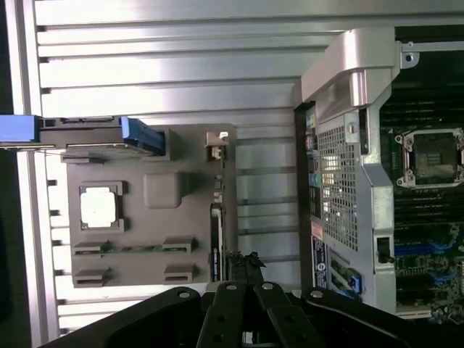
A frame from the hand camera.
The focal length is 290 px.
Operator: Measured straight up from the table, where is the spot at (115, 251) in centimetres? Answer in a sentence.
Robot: Its height is 2.3 centimeters.
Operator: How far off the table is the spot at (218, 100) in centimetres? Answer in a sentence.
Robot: It's 0.0 centimeters up.
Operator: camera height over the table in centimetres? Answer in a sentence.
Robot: The camera is at 37.9 centimeters.
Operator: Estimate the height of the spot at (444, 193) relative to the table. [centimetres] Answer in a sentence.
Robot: Its height is 2.1 centimeters.
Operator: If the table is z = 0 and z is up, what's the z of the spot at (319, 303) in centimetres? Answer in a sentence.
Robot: Its height is 28.5 centimeters.
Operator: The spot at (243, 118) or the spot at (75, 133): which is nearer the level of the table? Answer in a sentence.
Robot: The spot at (243, 118) is lower.
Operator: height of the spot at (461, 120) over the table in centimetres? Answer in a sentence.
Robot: Its height is 2.2 centimeters.
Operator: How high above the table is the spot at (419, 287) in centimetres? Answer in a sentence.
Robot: Its height is 2.1 centimeters.
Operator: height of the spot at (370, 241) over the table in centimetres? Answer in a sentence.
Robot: It's 16.6 centimeters up.
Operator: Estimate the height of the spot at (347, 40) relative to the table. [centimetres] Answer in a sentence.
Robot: It's 16.4 centimeters up.
